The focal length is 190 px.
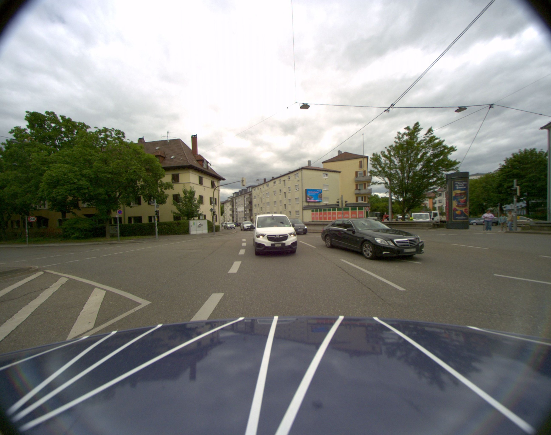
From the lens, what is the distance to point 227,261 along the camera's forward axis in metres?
7.81

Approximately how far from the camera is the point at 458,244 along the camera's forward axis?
982 centimetres

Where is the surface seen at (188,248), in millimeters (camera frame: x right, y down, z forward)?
(-5487, 1811, 12059)

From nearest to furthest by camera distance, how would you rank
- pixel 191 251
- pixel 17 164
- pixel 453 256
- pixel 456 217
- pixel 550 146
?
pixel 453 256 < pixel 191 251 < pixel 456 217 < pixel 17 164 < pixel 550 146

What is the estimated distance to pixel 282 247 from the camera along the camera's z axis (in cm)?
747

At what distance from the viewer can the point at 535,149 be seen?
33958 mm

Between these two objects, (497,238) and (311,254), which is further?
(497,238)

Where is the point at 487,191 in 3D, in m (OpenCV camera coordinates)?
(50.99, -6.80, 46.71)

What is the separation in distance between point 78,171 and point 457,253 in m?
26.2

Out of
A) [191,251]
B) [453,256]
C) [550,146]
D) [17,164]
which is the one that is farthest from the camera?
[550,146]

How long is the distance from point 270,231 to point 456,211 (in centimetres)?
1751

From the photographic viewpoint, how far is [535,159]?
114 ft

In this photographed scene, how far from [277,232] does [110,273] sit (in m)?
6.07

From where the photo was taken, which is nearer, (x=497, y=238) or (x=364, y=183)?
(x=497, y=238)

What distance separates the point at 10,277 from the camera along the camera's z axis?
661 centimetres

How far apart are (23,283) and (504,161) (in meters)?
62.4

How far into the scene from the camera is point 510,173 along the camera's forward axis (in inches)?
1391

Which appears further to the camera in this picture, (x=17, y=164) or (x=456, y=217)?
(x=17, y=164)

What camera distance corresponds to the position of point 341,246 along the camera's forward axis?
824 cm

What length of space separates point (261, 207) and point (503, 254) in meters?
57.2

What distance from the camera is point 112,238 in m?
21.5

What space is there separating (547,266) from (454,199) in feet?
44.0

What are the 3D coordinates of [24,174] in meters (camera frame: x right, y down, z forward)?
(-26.48, -4.75, 20.35)
